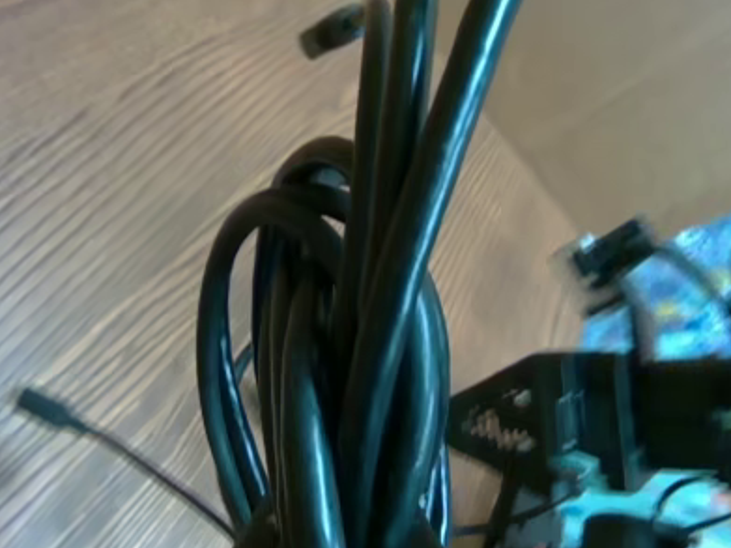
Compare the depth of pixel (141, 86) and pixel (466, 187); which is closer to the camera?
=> pixel (141, 86)
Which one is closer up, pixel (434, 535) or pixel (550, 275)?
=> pixel (434, 535)
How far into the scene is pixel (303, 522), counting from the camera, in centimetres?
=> 6.1
